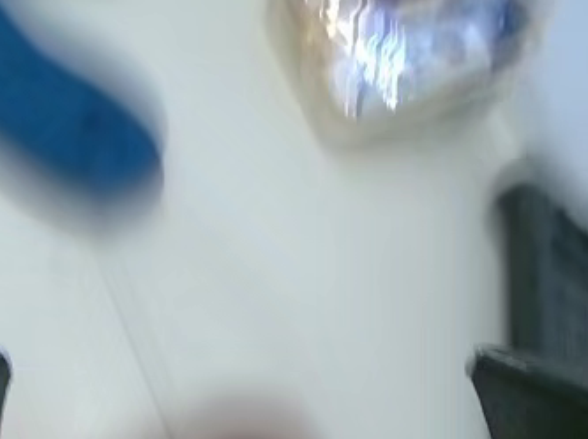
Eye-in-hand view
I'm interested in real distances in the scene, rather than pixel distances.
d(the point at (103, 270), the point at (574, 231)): 31.4 cm.
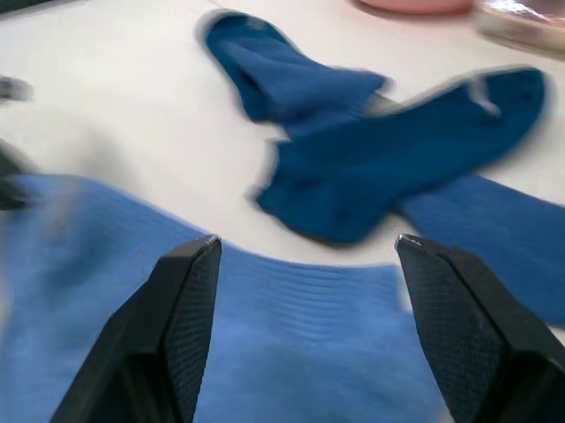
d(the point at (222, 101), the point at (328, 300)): 20.5 cm.
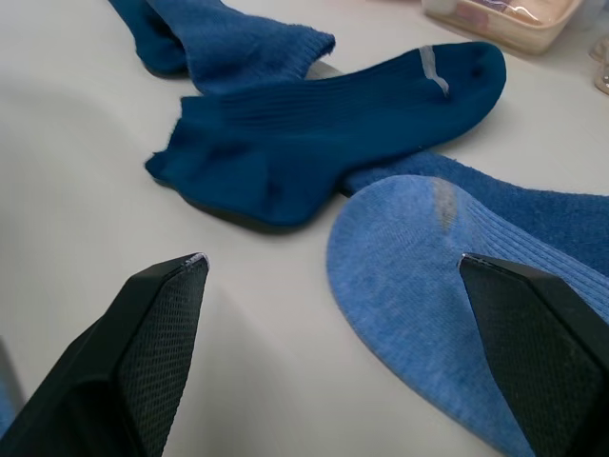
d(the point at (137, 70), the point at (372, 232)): 17.6 cm.
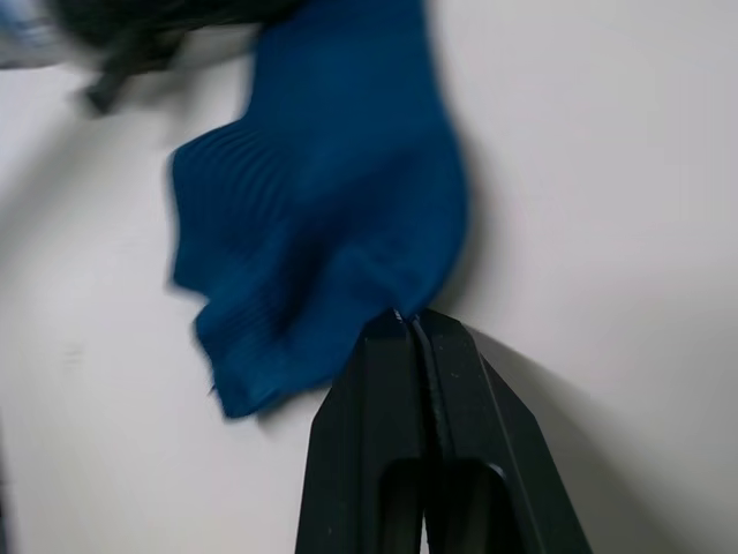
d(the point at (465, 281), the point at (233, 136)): 9.1 cm.
